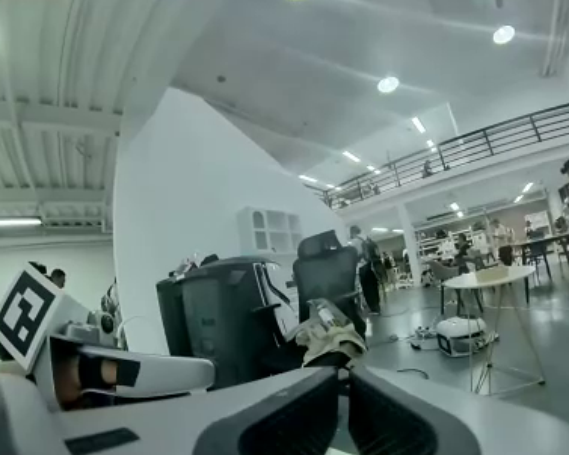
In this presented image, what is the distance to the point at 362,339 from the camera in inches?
41.69

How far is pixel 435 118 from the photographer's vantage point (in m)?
5.374

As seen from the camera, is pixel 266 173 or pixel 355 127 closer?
pixel 266 173

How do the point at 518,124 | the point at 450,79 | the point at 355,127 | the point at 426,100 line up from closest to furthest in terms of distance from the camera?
the point at 518,124
the point at 450,79
the point at 426,100
the point at 355,127

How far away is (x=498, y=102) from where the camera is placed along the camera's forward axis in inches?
151.92

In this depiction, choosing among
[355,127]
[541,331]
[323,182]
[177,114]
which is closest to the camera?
[541,331]

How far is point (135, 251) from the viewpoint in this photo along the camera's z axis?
5.212ft

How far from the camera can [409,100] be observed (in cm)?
526.0

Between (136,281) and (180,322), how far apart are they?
43.9cm

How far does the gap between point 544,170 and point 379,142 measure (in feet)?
15.600

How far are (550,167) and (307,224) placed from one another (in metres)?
5.681

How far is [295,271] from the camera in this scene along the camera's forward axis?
5.660ft

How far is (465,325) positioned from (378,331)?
1.364 metres

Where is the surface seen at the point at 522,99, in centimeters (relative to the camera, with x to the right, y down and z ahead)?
(541.4, -344.7, 330.1)

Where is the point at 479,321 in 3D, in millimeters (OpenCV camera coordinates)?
(1521, 736, 1287)

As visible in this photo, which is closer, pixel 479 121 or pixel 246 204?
pixel 246 204

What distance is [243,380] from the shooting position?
1210 millimetres

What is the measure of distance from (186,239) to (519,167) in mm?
6351

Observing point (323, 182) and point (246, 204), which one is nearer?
point (246, 204)

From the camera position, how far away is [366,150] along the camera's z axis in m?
7.109

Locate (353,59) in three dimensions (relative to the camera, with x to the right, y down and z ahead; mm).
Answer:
(1385, -3972, 4638)

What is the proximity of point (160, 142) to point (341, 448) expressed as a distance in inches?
129.10

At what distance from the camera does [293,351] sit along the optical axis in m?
1.259
